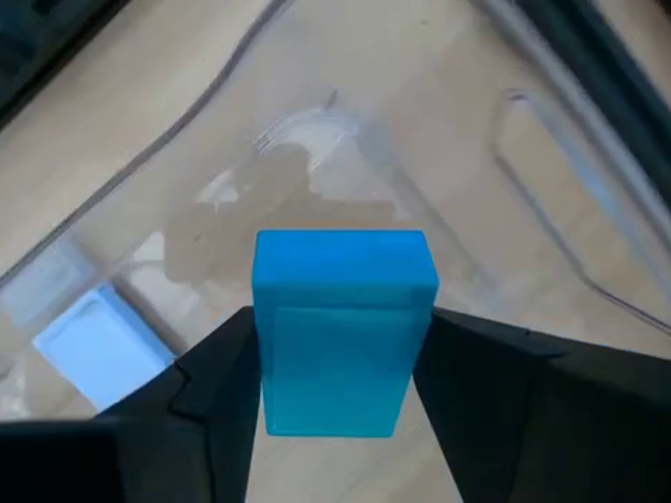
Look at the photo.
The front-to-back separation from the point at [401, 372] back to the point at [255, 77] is 0.083 m.
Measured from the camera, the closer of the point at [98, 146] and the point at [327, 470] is the point at [98, 146].
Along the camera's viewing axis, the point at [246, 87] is 0.182 m out.
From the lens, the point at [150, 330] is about 0.188 m away.
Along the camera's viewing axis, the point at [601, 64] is 0.191 m out.
